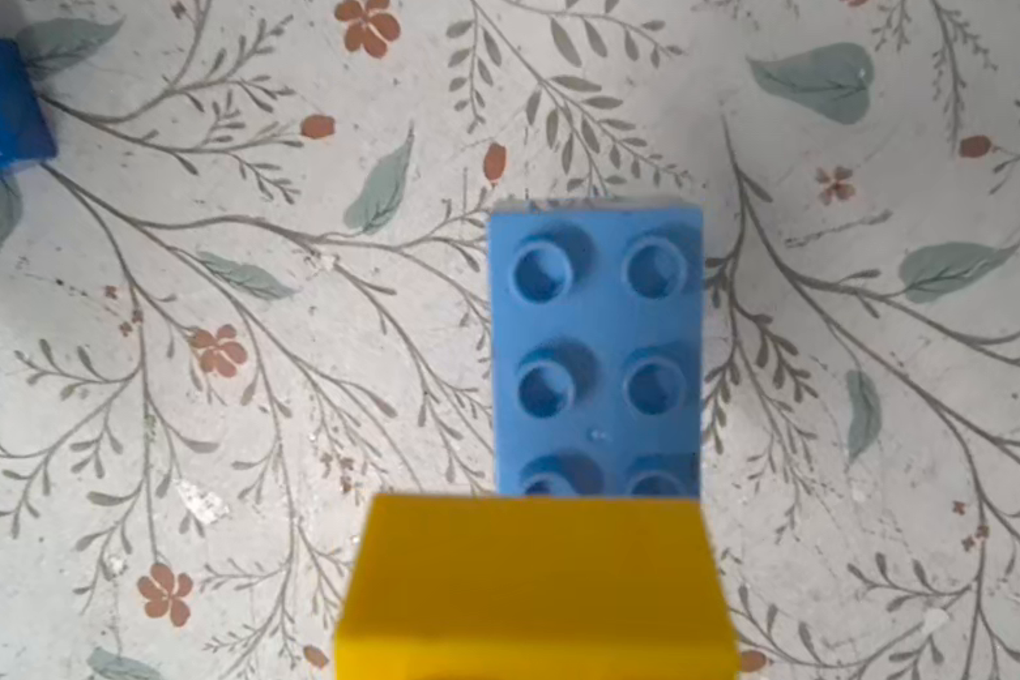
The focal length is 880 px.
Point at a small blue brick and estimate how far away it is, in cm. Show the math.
Position in the image: (596, 274)
Endpoints: (493, 351), (701, 351)
Size in the image = 701 - 493 = 208 px
Physical size ~ 3.1 cm
Distance = focal length * physical size / size in the image = 880 * 3.1 / 208 = 13.1 cm
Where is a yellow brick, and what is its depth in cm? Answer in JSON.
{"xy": [536, 645], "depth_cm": 7.2}
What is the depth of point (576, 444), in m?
0.131
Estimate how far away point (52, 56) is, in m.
0.238
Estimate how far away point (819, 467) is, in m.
0.253
